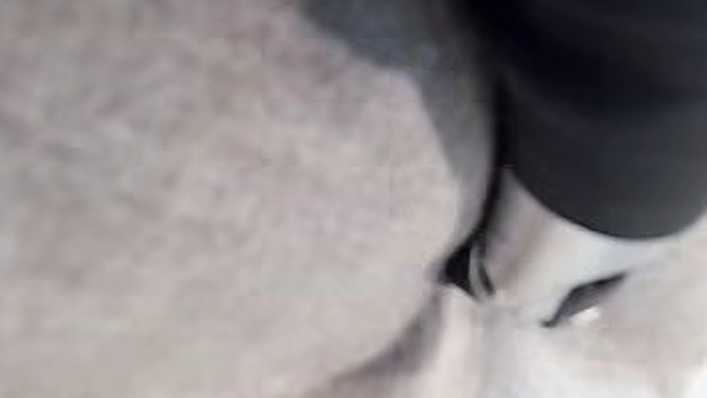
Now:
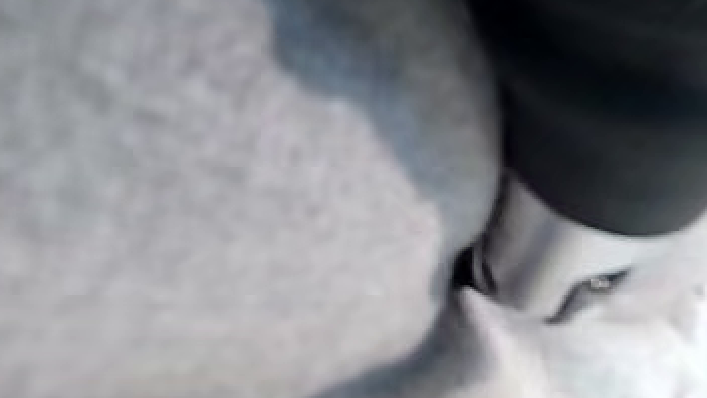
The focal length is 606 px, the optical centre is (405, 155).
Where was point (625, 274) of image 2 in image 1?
on the gripper
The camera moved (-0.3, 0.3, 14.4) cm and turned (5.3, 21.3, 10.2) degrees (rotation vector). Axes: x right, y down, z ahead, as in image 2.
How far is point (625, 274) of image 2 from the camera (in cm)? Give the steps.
Match in image 1: it moves with the camera, so can't triangulate
Depth by eye ≈ 8.5 cm
